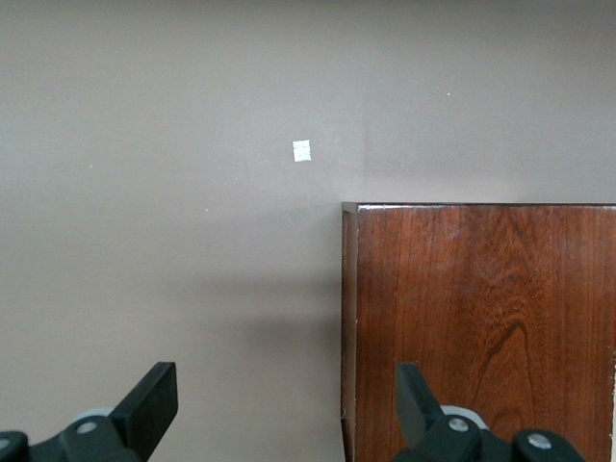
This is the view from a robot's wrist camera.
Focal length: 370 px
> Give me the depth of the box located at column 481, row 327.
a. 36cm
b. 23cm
a
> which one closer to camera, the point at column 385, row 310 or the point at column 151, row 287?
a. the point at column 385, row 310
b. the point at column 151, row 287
a
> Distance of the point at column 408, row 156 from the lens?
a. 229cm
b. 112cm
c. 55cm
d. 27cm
c
